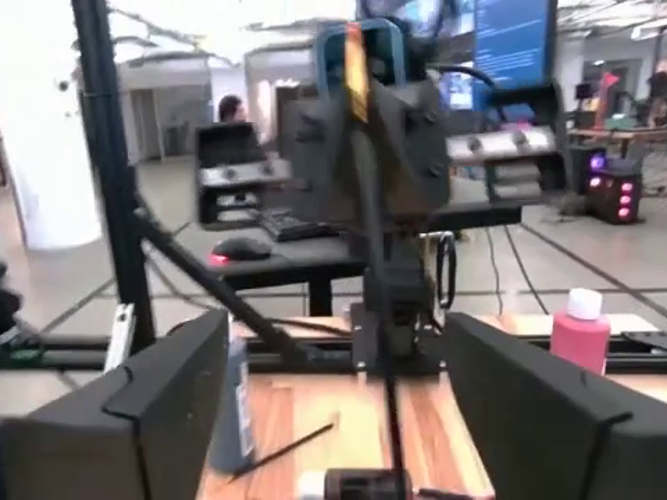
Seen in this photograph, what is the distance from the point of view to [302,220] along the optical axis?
21.1 cm

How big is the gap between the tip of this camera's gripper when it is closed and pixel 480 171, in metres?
0.146

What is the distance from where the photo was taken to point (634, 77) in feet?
15.662

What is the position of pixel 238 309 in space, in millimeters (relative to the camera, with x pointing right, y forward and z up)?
(-127, 592, -78)

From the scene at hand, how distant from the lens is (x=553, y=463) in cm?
7.1

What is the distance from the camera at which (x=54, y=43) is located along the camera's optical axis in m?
3.430

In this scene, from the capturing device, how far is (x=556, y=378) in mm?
75

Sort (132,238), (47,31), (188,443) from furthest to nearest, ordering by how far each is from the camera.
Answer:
(47,31), (132,238), (188,443)

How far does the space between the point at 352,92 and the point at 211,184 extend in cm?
10.8

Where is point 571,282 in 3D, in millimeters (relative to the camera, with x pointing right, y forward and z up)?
(1598, 3188, -221)

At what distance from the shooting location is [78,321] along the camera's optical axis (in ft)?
8.591

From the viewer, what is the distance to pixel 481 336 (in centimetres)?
9.2

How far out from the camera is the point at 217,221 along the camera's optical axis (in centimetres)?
23.9

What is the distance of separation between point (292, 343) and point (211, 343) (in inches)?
21.30

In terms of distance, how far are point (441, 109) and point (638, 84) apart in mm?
5689

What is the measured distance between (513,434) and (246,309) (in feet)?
1.765

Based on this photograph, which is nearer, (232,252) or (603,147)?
(232,252)

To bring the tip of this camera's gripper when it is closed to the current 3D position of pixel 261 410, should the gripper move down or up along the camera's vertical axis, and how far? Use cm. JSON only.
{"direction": "down", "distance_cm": 17.8}

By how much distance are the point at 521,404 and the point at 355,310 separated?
0.675 m

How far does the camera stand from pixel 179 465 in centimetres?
7.3

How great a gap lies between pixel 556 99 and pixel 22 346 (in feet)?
2.466

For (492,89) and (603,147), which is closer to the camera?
(492,89)

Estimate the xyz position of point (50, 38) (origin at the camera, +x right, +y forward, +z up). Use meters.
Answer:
(-2.261, 3.410, 1.697)

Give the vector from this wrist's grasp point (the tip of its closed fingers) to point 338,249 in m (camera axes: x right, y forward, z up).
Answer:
(0.007, 0.841, 0.020)

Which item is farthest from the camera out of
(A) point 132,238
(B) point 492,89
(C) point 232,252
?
(C) point 232,252

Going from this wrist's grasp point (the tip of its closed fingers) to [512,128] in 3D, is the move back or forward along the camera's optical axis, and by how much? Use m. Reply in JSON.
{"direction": "forward", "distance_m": 0.112}

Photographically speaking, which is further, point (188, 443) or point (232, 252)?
point (232, 252)
